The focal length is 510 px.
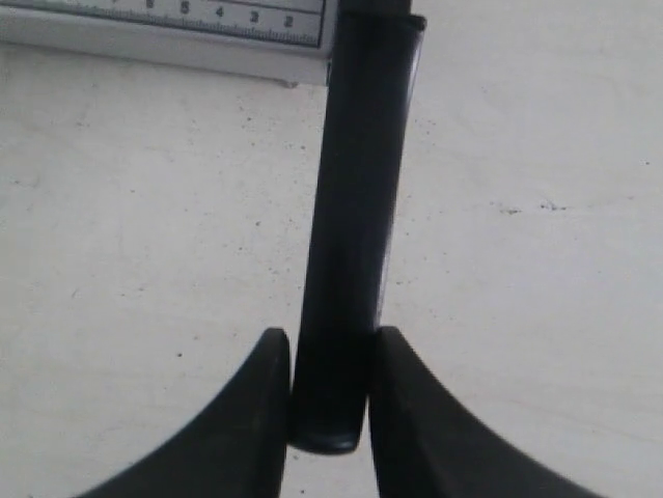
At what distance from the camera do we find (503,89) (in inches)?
7.34

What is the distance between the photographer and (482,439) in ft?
0.239

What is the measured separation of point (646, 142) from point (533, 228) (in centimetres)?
5.2

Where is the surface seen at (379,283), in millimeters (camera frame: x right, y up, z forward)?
(10, -7, 105)

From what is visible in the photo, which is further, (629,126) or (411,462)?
(629,126)

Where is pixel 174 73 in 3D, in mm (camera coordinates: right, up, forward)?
(-57, 64, 185)

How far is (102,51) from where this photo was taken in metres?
0.175

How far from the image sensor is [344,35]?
97 mm

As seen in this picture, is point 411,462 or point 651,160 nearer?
point 411,462

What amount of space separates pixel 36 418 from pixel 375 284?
154mm

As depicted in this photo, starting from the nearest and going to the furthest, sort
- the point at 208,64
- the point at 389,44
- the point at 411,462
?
the point at 411,462 → the point at 389,44 → the point at 208,64

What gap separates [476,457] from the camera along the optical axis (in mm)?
70

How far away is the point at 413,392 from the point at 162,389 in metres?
0.132

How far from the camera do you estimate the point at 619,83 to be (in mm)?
186

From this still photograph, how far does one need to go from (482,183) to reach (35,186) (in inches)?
6.42

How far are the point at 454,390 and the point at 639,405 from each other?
6.8 cm

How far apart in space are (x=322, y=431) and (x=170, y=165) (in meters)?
0.123

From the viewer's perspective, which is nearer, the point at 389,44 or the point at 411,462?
the point at 411,462

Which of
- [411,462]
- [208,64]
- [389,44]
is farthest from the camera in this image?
[208,64]

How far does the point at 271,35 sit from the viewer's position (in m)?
0.147

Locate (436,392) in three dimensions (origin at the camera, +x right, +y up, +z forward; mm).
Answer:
(17, -24, 86)

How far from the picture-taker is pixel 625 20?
0.609ft

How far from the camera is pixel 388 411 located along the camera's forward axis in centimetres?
8.5
